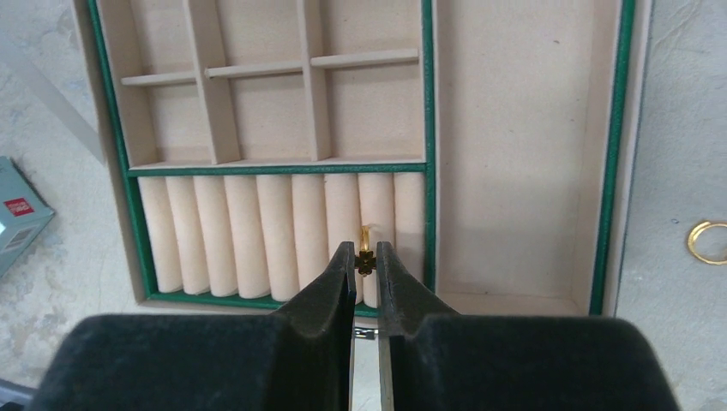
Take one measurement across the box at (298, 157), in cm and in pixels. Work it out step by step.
Physical span: about 22.1 cm
Opposite edges: (109, 157), (632, 157)
Apparent span = 632 - 109 = 523 px
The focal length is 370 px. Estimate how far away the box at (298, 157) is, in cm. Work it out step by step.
Distance from the camera = focal length * physical span / apparent span = 370 * 22.1 / 523 = 15.6 cm
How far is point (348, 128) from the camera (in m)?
0.167
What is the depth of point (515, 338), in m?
0.033
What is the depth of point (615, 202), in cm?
13.4
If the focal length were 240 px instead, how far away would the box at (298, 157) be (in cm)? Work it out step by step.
Distance from the camera = focal length * physical span / apparent span = 240 * 22.1 / 523 = 10.1 cm
